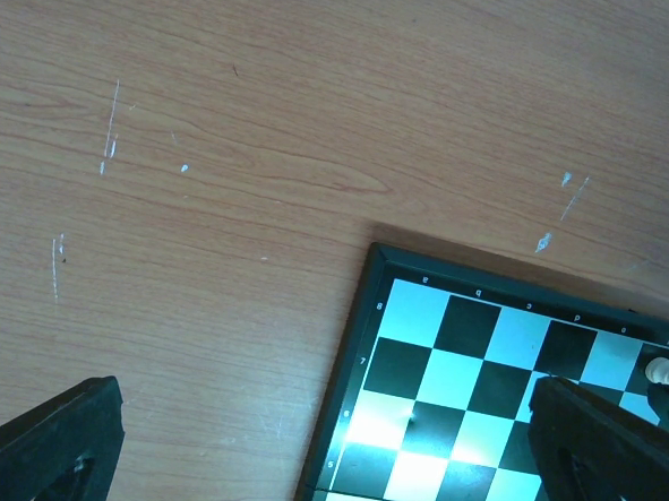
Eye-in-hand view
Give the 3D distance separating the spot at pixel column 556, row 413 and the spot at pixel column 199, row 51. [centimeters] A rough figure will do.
Approximately 21 centimetres
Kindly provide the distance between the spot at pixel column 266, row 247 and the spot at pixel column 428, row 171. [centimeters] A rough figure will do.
Approximately 10 centimetres
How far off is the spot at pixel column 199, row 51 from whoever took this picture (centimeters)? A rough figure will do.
Approximately 21 centimetres
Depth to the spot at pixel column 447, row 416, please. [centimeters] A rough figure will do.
Approximately 25 centimetres
